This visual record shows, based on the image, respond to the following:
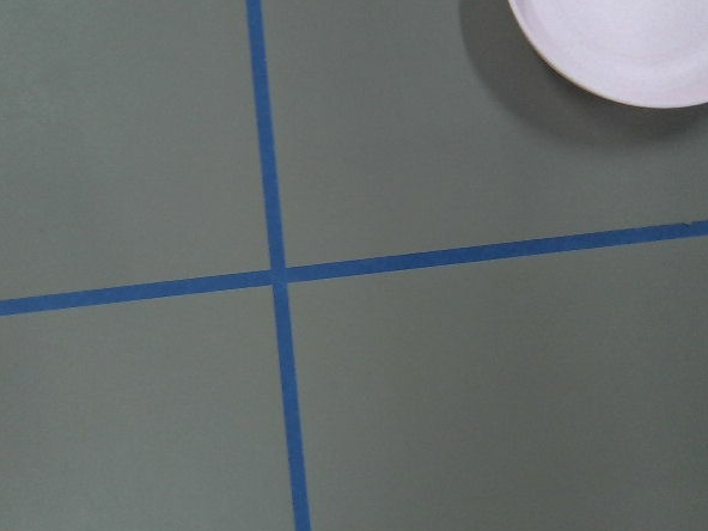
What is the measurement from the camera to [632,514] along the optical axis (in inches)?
14.19

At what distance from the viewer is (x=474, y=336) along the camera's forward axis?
0.364m

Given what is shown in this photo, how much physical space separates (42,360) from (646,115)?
16.94 inches

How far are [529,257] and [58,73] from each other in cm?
33.6

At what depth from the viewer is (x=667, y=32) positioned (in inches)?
14.53

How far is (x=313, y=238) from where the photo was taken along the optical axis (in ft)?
1.200

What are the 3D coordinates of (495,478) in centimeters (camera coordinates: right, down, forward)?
(9.2, 13.9, 36.1)

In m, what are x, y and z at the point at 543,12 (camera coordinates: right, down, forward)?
(0.124, -0.165, 0.366)

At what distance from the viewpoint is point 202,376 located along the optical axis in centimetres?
36.2

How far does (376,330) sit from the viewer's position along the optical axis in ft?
1.194

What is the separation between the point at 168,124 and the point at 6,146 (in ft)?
0.358

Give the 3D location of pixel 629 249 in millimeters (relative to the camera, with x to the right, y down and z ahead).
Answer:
(181, -11, 367)

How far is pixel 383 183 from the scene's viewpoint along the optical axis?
36.7 cm

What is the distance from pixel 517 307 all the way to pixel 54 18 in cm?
36.4

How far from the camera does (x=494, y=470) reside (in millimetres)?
361

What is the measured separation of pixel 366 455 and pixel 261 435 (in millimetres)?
70

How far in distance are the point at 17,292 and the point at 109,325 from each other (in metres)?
0.065

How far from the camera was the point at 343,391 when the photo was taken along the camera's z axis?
36.2 centimetres
